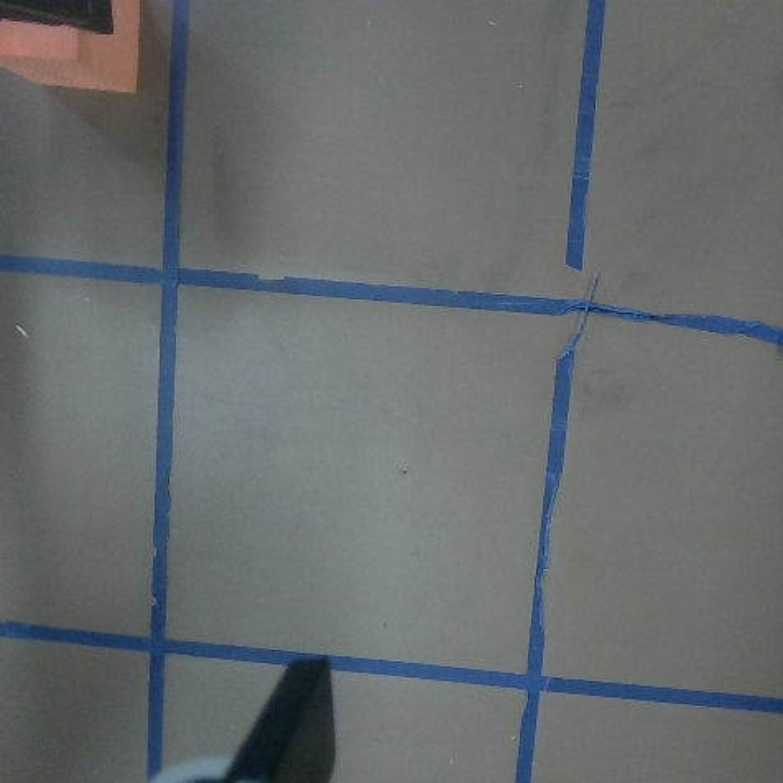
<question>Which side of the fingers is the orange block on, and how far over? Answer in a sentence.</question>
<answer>The lateral offset of the orange block from the gripper fingertips is 0.251m to the left.</answer>
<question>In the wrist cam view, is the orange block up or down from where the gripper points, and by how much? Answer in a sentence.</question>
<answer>In the eye-in-hand camera, the up/down gap between the gripper's aim and the orange block is 0.209m up.</answer>
